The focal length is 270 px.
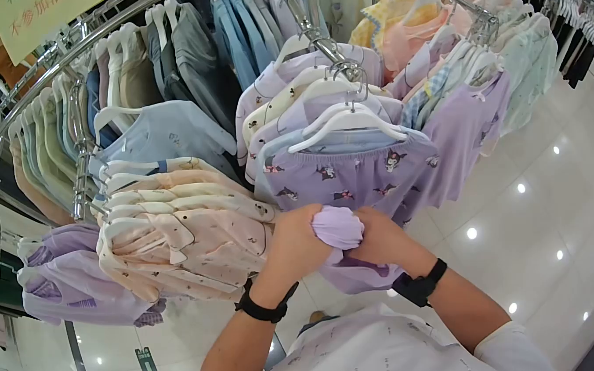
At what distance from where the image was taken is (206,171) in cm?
62.0

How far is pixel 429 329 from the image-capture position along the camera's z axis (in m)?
0.417

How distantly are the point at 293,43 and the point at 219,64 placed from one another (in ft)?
1.323

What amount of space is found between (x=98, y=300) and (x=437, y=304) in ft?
3.298

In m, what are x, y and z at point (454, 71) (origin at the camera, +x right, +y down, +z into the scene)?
(0.361, -0.251, 0.500)

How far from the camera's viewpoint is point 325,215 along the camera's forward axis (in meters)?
0.353

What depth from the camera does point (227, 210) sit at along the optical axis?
0.591 meters

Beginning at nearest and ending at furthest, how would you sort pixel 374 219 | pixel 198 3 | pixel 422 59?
pixel 374 219
pixel 422 59
pixel 198 3

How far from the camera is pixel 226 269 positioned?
34.51 inches

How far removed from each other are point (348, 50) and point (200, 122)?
0.417 m

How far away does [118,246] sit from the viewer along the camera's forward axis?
0.520 metres

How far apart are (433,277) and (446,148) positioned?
1.508 feet

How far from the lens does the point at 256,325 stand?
1.089ft

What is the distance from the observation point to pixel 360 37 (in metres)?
0.620

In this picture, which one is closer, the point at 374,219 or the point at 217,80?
the point at 374,219

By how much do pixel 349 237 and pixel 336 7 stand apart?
77.4 centimetres

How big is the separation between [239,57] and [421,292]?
0.643m

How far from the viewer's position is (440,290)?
13.37 inches

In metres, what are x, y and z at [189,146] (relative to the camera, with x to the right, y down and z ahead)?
(-0.307, -0.109, 0.727)

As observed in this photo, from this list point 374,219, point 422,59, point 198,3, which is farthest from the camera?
point 198,3

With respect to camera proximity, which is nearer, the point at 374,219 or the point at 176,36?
the point at 374,219

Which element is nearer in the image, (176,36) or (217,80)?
(176,36)

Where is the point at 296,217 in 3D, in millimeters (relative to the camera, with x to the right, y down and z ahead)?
(-1, 42, 356)
